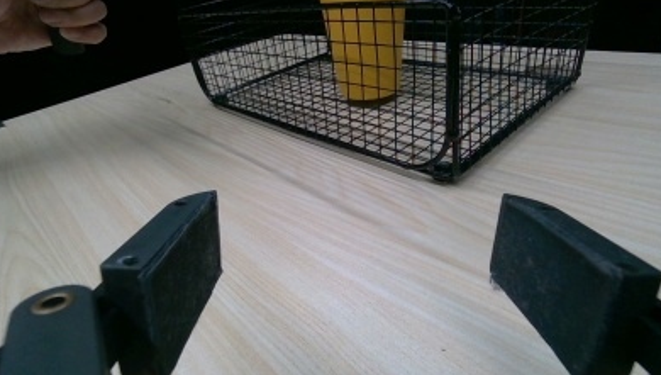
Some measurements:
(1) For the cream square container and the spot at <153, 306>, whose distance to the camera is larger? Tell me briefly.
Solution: I don't see any cream square container in this image.
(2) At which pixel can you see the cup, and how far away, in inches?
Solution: <363, 39>, 12.7 in
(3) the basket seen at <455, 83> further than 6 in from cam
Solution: yes
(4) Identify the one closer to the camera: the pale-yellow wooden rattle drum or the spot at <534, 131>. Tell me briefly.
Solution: I can't answer that: there isn't a pale-yellow wooden rattle drum in the photo.
